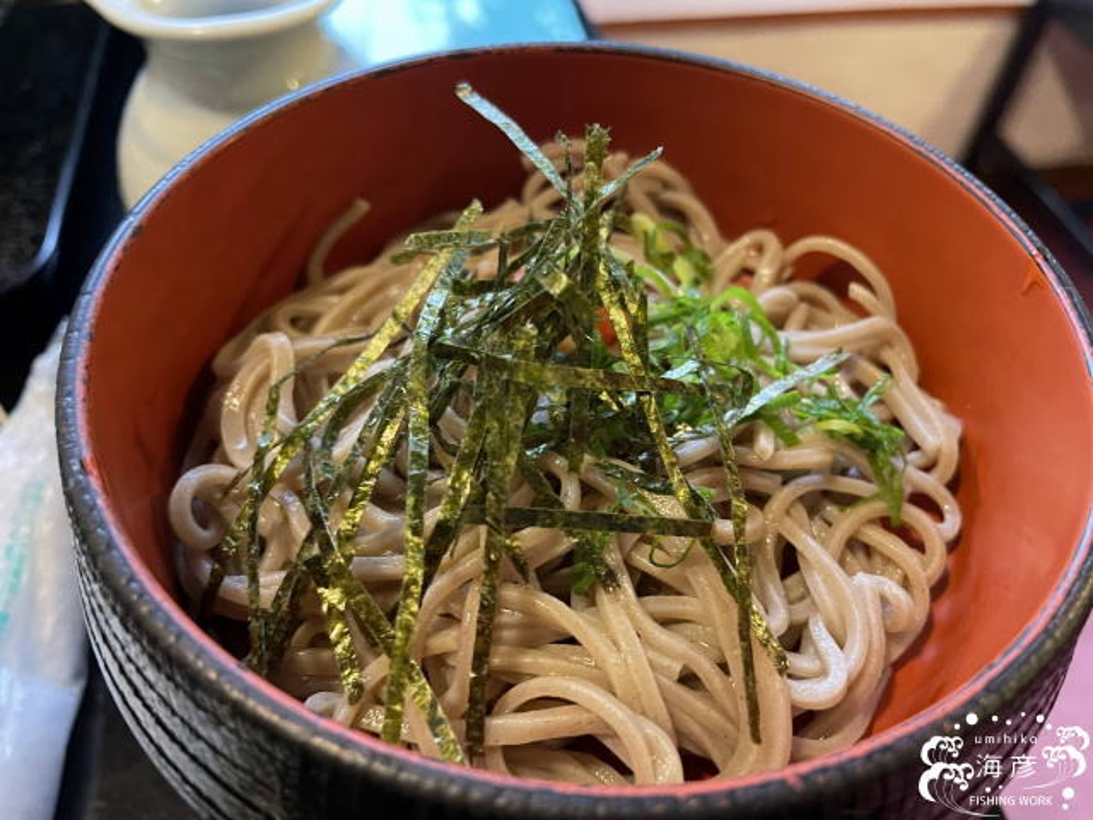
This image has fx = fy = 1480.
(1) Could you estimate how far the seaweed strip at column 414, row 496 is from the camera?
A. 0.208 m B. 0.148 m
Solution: A.
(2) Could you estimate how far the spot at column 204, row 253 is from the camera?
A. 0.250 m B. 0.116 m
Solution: A.
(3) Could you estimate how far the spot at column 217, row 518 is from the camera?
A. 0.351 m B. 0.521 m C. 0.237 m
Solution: C.
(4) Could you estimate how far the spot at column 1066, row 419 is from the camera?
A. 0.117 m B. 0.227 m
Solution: B.
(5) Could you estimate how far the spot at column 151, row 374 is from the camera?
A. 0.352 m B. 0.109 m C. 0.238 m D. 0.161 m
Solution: C.
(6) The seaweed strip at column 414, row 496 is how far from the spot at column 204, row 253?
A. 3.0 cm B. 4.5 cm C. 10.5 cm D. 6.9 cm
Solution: D.
